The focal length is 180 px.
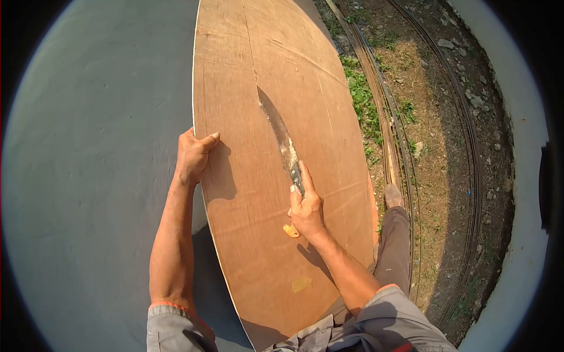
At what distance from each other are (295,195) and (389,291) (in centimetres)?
29.1

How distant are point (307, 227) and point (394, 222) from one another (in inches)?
27.51

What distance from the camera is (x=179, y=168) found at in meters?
0.304

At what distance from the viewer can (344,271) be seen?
1.091ft

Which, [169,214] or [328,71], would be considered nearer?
[169,214]

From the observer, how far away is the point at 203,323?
236 mm

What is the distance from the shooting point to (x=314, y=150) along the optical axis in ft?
2.100

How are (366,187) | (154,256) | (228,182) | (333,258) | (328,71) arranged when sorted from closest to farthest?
1. (154,256)
2. (333,258)
3. (228,182)
4. (328,71)
5. (366,187)

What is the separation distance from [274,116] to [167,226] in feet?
1.159

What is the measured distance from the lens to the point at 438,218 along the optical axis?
0.803 metres

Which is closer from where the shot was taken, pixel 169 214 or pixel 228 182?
pixel 169 214

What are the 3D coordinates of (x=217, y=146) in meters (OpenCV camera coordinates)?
(-0.131, -0.088, 0.377)

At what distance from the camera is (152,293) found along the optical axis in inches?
8.57

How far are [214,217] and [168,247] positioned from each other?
125 mm

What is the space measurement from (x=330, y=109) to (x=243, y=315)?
2.837 feet

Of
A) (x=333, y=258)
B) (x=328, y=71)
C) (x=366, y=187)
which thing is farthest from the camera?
(x=366, y=187)

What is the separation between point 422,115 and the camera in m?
0.780

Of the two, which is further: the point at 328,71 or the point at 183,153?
the point at 328,71

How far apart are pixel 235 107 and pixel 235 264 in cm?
38.0

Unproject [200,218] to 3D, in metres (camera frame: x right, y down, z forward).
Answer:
(-0.184, 0.076, 0.405)

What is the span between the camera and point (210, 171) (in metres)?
0.364

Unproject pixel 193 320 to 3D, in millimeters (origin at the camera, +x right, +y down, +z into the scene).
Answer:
(-138, 220, 213)

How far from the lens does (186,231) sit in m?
0.300
